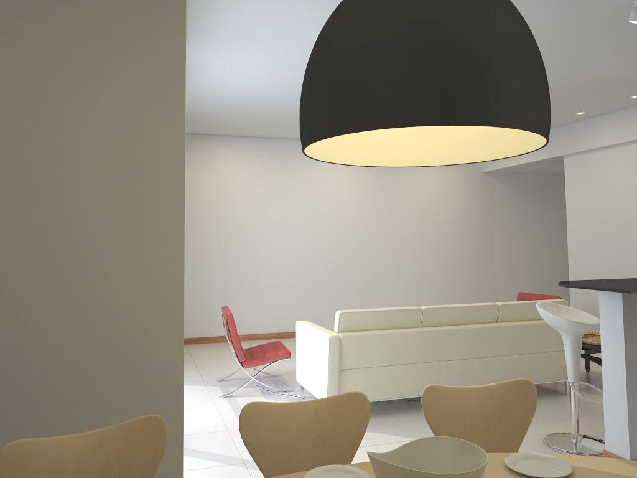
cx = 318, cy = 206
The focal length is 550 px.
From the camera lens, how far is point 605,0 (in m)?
3.94

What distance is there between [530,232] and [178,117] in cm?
898

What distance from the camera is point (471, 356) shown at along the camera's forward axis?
4911 millimetres

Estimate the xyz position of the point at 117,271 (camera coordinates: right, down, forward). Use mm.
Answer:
(-934, 303, 2556)

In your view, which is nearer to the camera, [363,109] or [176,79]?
[363,109]

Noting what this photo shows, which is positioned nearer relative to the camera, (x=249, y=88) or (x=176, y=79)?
(x=176, y=79)

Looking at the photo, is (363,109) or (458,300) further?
(458,300)

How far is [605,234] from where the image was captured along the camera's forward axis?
7.52 meters

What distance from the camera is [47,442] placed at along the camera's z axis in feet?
5.65

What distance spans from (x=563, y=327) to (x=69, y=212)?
10.9 ft

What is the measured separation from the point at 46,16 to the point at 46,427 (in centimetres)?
185

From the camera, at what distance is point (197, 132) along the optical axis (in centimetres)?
837

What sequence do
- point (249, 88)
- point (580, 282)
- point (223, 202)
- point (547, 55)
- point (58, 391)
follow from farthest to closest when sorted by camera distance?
1. point (223, 202)
2. point (249, 88)
3. point (547, 55)
4. point (580, 282)
5. point (58, 391)

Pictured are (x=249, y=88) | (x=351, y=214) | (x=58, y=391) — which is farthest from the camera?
(x=351, y=214)

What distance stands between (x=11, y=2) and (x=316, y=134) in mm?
2035

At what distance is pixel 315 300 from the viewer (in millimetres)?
8911

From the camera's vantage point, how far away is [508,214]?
10.2 meters

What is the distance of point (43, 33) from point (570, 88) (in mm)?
5496

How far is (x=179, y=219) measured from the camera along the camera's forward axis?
105 inches

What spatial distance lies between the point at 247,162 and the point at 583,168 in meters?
4.99

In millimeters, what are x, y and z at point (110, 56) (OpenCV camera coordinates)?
(-987, -712, 2612)

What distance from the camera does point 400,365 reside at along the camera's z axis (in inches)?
185

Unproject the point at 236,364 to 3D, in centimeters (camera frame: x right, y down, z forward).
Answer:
(-102, 196, 684)
